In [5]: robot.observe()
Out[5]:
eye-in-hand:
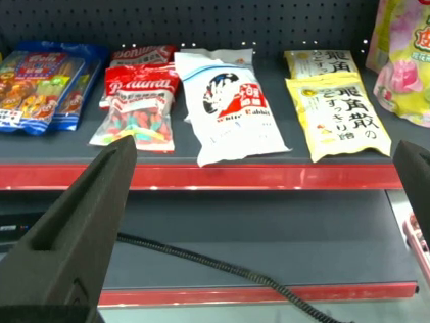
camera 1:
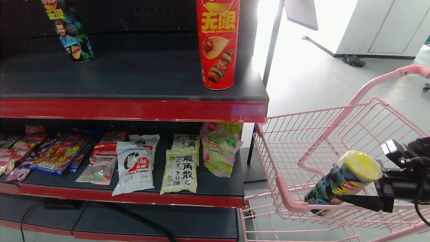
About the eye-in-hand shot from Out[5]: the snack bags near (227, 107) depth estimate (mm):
494
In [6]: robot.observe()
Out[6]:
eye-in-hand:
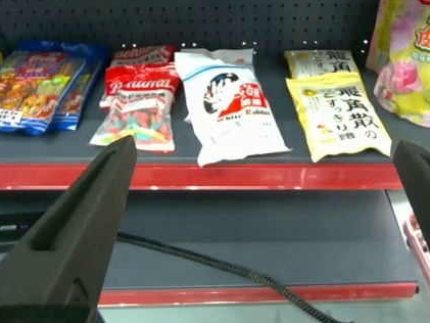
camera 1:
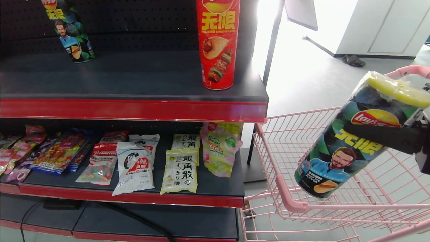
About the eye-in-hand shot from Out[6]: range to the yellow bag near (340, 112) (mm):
498
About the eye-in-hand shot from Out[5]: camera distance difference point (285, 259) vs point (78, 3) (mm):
153
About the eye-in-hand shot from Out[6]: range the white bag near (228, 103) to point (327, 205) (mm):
488
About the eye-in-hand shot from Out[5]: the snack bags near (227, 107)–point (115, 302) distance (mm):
521
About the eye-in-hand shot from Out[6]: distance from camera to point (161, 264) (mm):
773
